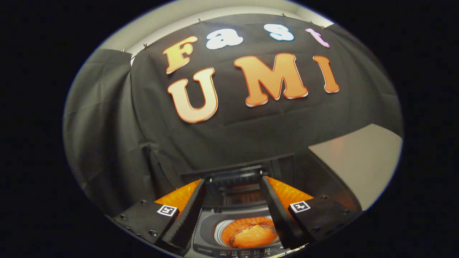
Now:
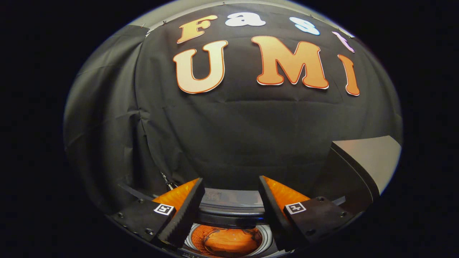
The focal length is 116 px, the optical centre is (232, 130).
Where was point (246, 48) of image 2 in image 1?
[231, 72]
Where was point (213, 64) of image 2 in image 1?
[206, 93]
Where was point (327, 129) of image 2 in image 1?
[314, 130]
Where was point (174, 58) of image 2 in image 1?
[168, 90]
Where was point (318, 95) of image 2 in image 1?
[300, 102]
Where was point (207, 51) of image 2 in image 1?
[198, 80]
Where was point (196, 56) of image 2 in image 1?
[189, 87]
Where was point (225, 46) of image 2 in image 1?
[212, 74]
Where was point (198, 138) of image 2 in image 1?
[207, 158]
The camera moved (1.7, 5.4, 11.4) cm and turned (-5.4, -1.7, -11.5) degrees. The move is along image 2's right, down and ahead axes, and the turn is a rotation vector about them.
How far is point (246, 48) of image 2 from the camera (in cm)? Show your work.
In image 1: (231, 72)
Lens distortion: too large to triangulate
Estimated depth: about 41.9 cm
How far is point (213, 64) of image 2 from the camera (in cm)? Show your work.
In image 1: (206, 93)
Lens distortion: too large to triangulate
Estimated depth: about 47.3 cm
